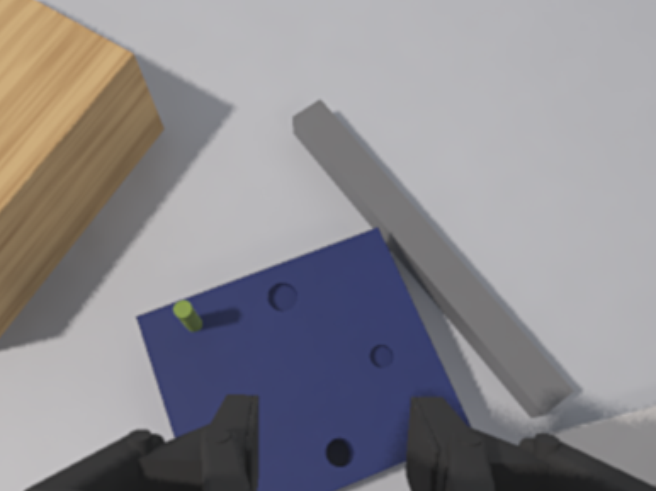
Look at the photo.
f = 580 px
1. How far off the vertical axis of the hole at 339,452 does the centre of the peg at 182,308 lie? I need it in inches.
3.0in
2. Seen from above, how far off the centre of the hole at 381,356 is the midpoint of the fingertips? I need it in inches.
1.6in
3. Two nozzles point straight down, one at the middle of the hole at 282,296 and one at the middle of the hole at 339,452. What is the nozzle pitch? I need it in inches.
2.5in
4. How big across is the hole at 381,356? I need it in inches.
0.4in
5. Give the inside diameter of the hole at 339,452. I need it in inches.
0.4in
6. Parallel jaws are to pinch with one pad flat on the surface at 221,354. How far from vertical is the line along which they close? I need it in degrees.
0°
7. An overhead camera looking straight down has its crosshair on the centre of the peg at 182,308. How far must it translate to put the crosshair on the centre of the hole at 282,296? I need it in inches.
1.4in
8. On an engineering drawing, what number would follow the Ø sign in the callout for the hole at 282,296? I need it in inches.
0.5in
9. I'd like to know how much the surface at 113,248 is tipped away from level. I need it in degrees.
0°
